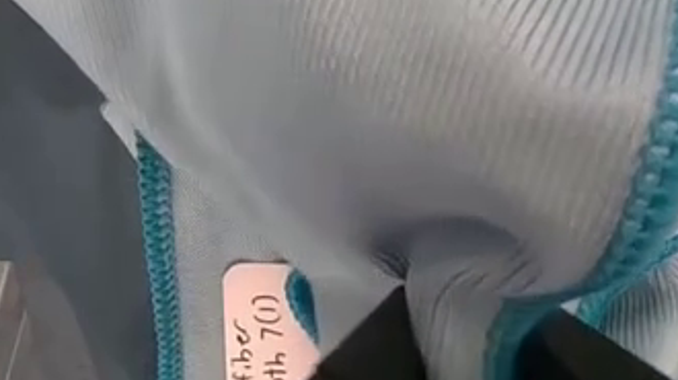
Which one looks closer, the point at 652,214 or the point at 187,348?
the point at 652,214

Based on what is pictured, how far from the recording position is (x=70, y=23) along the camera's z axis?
11.8 cm

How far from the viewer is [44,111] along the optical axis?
0.190m

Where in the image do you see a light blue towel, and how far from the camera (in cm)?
(426, 50), 8.9 cm

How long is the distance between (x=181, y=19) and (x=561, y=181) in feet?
0.211

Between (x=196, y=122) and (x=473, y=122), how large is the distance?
5.0 cm

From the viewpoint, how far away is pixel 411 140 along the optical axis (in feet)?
0.304

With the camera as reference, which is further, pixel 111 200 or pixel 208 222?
pixel 111 200

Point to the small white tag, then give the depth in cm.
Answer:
(261,346), 14.8 cm

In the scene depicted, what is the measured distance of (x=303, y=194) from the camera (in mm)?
108

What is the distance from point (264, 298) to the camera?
0.146 metres

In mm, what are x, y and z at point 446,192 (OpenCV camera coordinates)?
(16, 0, 94)

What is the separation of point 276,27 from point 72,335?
15.1 cm

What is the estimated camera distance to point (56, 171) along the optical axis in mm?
195

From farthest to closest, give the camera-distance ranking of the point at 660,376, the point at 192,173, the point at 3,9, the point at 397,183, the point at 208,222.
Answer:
the point at 3,9
the point at 208,222
the point at 192,173
the point at 397,183
the point at 660,376

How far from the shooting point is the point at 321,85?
0.097m

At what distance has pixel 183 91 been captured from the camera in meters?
0.113

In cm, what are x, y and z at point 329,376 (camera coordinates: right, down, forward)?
(-0.1, 2.0, 7.2)
